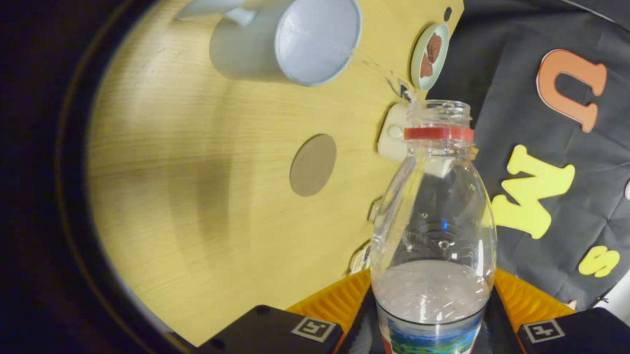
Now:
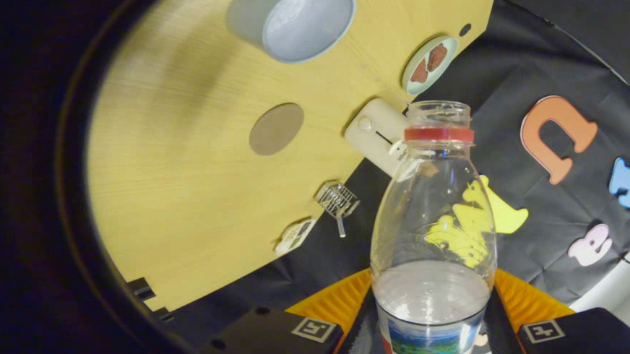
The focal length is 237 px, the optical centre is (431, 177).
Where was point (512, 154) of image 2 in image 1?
[539, 116]
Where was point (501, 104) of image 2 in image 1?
[510, 71]
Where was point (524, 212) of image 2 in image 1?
[570, 167]
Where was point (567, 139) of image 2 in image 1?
[583, 86]
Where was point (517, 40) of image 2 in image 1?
[498, 9]
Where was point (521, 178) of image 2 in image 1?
[555, 135]
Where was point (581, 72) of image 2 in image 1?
[568, 21]
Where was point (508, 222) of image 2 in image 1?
[559, 182]
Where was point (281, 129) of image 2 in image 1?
[318, 164]
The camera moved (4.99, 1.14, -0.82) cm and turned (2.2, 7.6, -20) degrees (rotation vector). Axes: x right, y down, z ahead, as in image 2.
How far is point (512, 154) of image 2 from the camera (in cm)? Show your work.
In image 1: (539, 116)
Lens distortion: too large to triangulate
Estimated depth ≈ 81.9 cm
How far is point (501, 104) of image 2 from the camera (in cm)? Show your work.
In image 1: (510, 71)
Lens distortion: too large to triangulate
Estimated depth ≈ 78.2 cm
